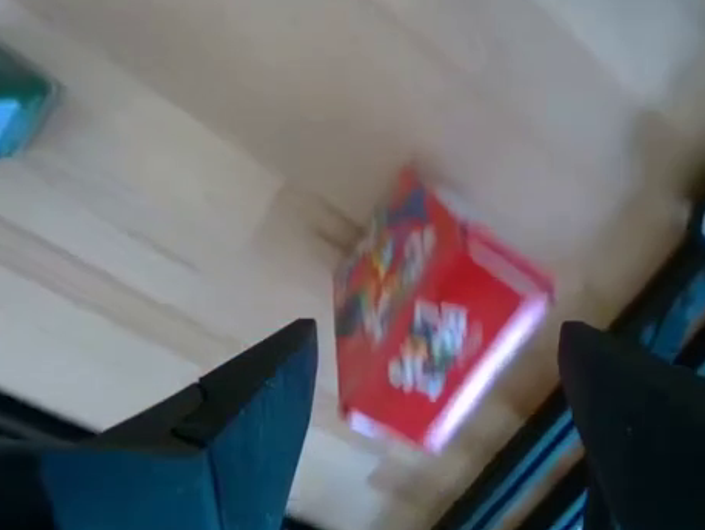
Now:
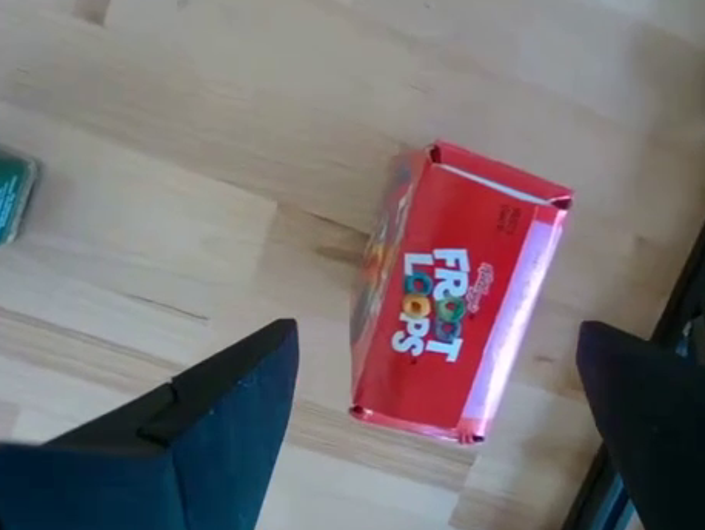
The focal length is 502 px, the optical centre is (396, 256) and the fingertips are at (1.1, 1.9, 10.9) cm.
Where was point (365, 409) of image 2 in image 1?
[353, 410]
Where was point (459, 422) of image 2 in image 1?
[422, 436]
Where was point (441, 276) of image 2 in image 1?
[442, 328]
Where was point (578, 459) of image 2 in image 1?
[485, 452]
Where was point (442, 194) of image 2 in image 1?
[458, 260]
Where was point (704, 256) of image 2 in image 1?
[634, 315]
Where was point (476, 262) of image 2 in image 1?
[471, 326]
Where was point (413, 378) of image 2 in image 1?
[398, 397]
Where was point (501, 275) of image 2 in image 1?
[485, 340]
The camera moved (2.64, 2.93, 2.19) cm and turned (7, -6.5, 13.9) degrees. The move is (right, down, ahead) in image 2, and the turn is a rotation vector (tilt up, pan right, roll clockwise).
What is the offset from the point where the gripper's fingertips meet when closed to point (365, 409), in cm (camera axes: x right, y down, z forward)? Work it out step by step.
In image 1: (353, 410)
Lens distortion: small
Without the rotation = (353, 410) rotated by (-7, 6.5, -13.9) degrees = (457, 479)
Disparity in x = 457 - 365 = 92 px
Pixels from centre = 457 - 396 = 61 px
Depth = (focal length · move right - pixels from centre · move ahead) / disparity = (502 · 2.64 - 61 · 2.19) / 92 = (1325.28 - 133.59) / 92 = 1191.69 / 92 = 13.0 cm
Right of the camera = (x - centre x) · depth / focal length = (365 - 396) · 13.0 / 502 = -0.8 cm
Down from the camera = (y - centre y) · depth / focal length = (409 - 256) · 13.0 / 502 = 4.0 cm
From the fingertips = (right, down, depth) - fingertips = (-0.8, 4.0, 13.0) - (1.1, 1.9, 10.9) = (-1.9, 2.1, 2.1) cm
Is that point where the fingertips would close? no
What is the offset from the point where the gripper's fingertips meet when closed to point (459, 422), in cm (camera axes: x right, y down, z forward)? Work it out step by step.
In image 1: (422, 436)
Lens distortion: small
Without the rotation = (422, 436) rotated by (-7, 6.5, -13.9) degrees = (536, 492)
Disparity in x = 536 - 459 = 77 px
Pixels from centre = 536 - 396 = 140 px
Depth = (focal length · move right - pixels from centre · move ahead) / disparity = (502 · 2.64 - 140 · 2.19) / 77 = (1325.28 - 306.6) / 77 = 1018.68 / 77 = 13.2 cm
Right of the camera = (x - centre x) · depth / focal length = (459 - 396) · 13.2 / 502 = 1.7 cm
Down from the camera = (y - centre y) · depth / focal length = (422 - 256) · 13.2 / 502 = 4.4 cm
From the fingertips = (right, down, depth) - fingertips = (1.7, 4.4, 13.2) - (1.1, 1.9, 10.9) = (0.6, 2.5, 2.3) cm
Is that point where the fingertips would close? no
